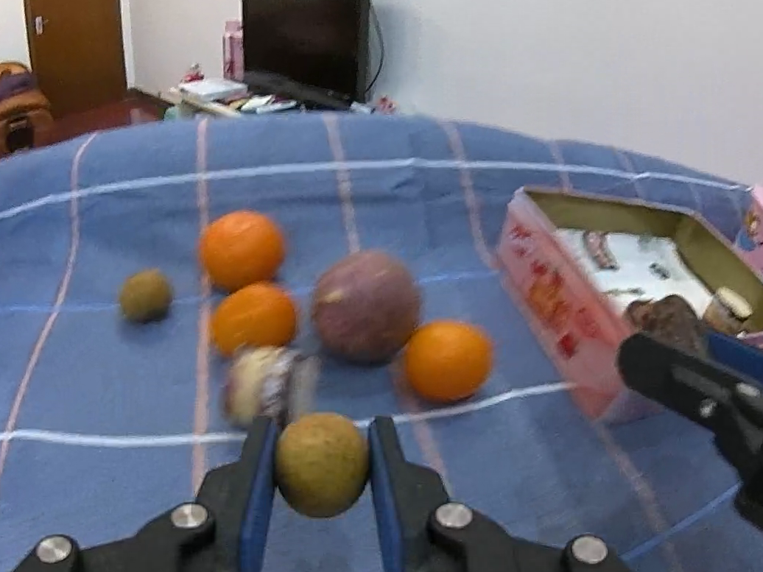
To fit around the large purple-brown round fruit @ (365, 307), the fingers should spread 5 centimetres.
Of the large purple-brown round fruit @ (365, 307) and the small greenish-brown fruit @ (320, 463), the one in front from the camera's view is the small greenish-brown fruit.
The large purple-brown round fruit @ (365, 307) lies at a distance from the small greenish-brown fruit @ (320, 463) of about 9 centimetres.
